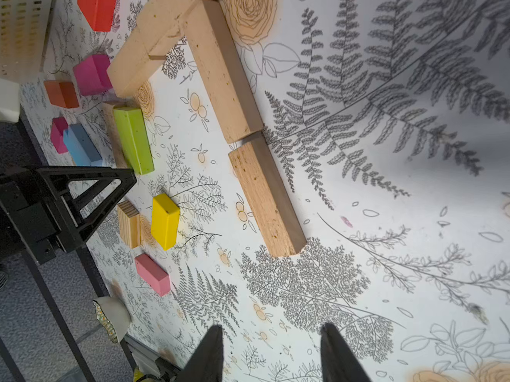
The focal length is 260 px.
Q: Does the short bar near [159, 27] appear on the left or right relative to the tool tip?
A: left
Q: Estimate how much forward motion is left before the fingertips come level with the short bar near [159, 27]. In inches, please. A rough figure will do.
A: 6
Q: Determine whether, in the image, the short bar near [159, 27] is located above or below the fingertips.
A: above
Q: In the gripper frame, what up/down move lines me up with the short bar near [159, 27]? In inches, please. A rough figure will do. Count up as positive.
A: 4
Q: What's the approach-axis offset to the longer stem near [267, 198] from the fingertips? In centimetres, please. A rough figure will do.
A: 9
